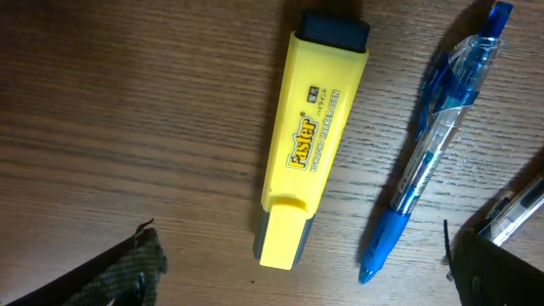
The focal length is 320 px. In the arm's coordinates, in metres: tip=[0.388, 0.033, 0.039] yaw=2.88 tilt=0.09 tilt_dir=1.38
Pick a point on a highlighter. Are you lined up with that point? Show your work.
Highlighter: at (312, 135)
Where the gripper would land: (308, 174)
Offset right in the picture ≈ 0.001 m
Offset up in the picture ≈ 0.018 m
Picture right, in the arm's axes = (cos(yaw), sin(yaw)) = (cos(2.88), sin(2.88)) = (-0.966, 0.259)
Picture up, in the arm's axes = (-sin(yaw), cos(yaw)) = (-0.259, -0.966)
Move = offset right × picture right + offset up × picture up = 0.001 × (-0.966, 0.259) + 0.018 × (-0.259, -0.966) = (-0.006, -0.017) m
New position = tip + move = (0.388, 0.033) + (-0.006, -0.017) = (0.382, 0.016) m
Length of the move = √((-0.006)² + (-0.017)²) = 0.018 m
Lined up (within 0.02 m)? 0.018 < 0.02, so yes
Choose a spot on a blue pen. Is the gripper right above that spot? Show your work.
Blue pen: at (428, 150)
Where the gripper would land: (308, 174)
Offset right in the picture ≈ 0.046 m
Offset up in the picture ≈ 0.008 m
Picture right, in the arm's axes = (cos(yaw), sin(yaw)) = (cos(2.88), sin(2.88)) = (-0.966, 0.259)
Picture up, in the arm's axes = (-sin(yaw), cos(yaw)) = (-0.259, -0.966)
Move = offset right × picture right + offset up × picture up = 0.046 × (-0.966, 0.259) + 0.008 × (-0.259, -0.966) = (-0.047, 0.004) m
New position = tip + move = (0.388, 0.033) + (-0.047, 0.004) = (0.341, 0.037) m
Length of the move = √((-0.047)² + 0.004²) = 0.047 m
Lined up (within 0.02 m)? 0.047 ≥ 0.02, so no
